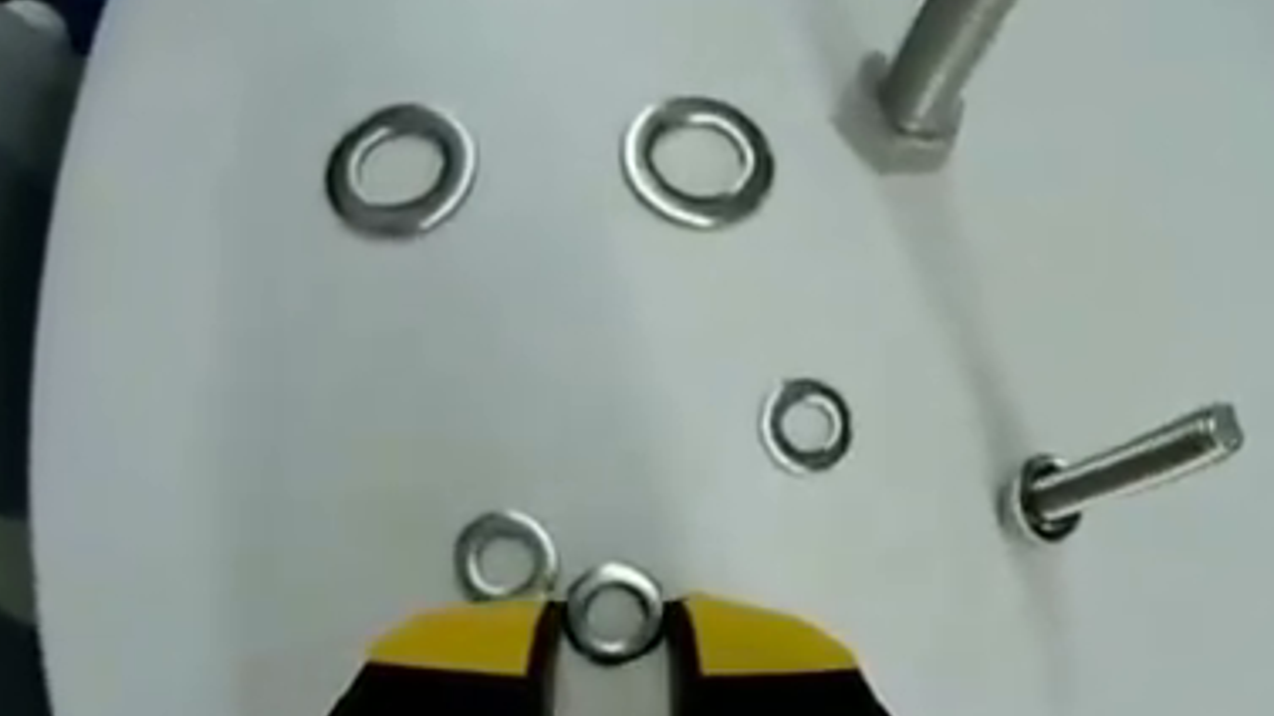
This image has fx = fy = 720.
A graduated filter darkens the photo progressively toward its bottom edge. Which of the shiny metal washer at (x=670, y=116) or the small washer at (x=609, y=579) gets darkened more? Return JSON.

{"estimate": "the small washer"}

Which is nearer to bumping into the bottom border of the picture: the shiny metal washer at (x=670, y=116) or the small washer at (x=609, y=579)? Return JSON.

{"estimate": "the small washer"}

